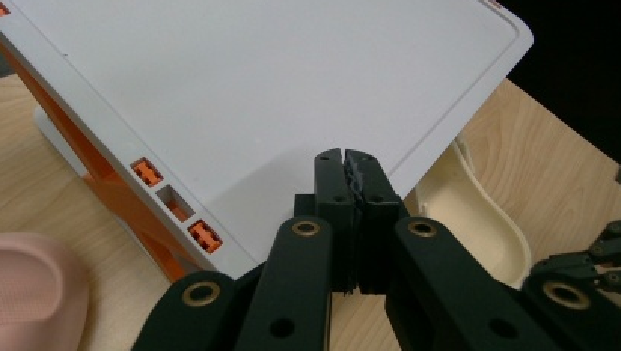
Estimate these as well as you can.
Question: distance from camera to the spot at pixel (29,320)? Reply in plain English.
Answer: Roughly 193 millimeters from the viewpoint.

Question: depth from camera for the spot at pixel (345,216)
Reply in plain English.
Answer: 77 millimeters or so.

Question: Checking: how far is the spot at pixel (382,51) from my camera right now? Reply in plain English.
Answer: 161 millimeters, roughly.

Question: How far is the spot at pixel (376,312) from me, looking through this camera? Reply in plain English.
Answer: Somewhere near 268 millimeters.

